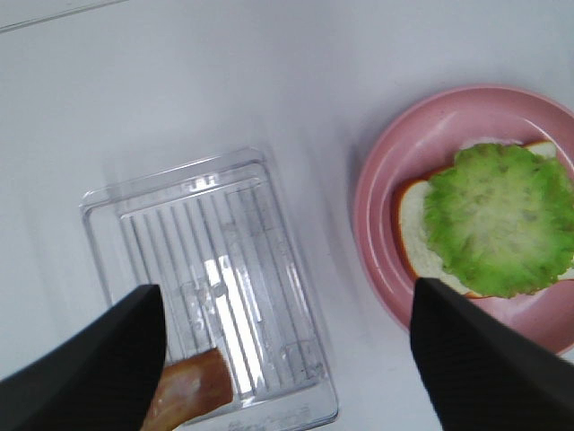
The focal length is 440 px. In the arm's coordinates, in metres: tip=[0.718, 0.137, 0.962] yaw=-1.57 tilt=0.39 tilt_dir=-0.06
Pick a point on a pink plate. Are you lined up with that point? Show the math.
Pink plate: pixel (451, 120)
Spot straight below the gripper: (270, 242)
Gap right in the image: about 0.141 m
Gap up in the image: about 0.101 m
Image right, in the arm's axes = (cos(yaw), sin(yaw)) = (cos(-1.57), sin(-1.57)) = (0.001, -1.000)
Image up, in the arm's axes = (-sin(yaw), cos(yaw)) = (1.000, 0.001)
Move = gap right * image right + gap up * image up = 0.141 * (0.001, -1.000) + 0.101 * (1.000, 0.001) = (0.101, -0.141) m
New position = tip + move = (0.718, 0.137) + (0.101, -0.141) = (0.819, -0.004) m
Length of the move = sqrt(0.101^2 + (-0.141)^2) = 0.173 m
Lined up (within 0.02 m)? 0.173 >= 0.02, so no
